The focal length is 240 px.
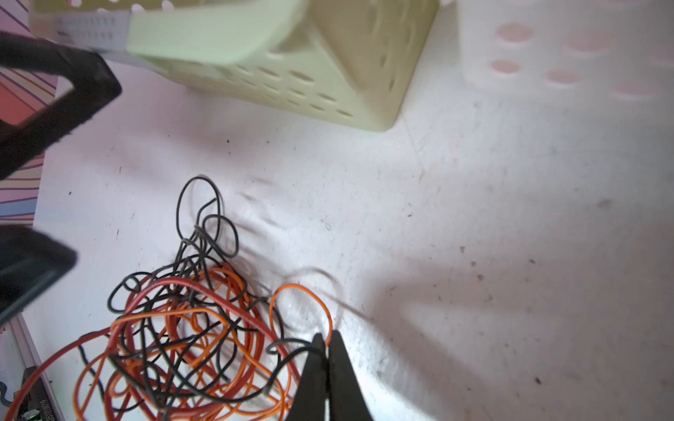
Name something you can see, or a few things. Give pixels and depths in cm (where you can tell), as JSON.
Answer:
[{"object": "pale green perforated plastic basket", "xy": [291, 73]}, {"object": "white perforated plastic basket", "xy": [565, 54], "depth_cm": 5.8}]

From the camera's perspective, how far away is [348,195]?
0.396 feet

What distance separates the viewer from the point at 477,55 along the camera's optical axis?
0.236 ft

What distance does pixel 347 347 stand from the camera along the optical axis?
0.12 m

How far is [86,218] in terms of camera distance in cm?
29.4

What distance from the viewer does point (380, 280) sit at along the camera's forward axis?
110mm

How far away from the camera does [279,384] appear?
5.05 inches

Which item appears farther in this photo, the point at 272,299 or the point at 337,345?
the point at 272,299

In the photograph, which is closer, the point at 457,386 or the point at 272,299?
the point at 457,386

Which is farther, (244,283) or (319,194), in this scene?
(244,283)

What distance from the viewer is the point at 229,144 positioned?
16.9 cm

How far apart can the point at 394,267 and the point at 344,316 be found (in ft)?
0.11

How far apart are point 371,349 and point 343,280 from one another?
0.103 ft

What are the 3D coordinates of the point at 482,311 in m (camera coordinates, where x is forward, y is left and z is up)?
(0.090, -0.061, -0.036)

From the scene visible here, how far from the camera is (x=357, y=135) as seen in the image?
12.0 cm

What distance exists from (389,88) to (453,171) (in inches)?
1.62

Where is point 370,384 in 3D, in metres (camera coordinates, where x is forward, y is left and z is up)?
(0.109, -0.022, -0.076)

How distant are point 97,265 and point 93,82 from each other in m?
0.26
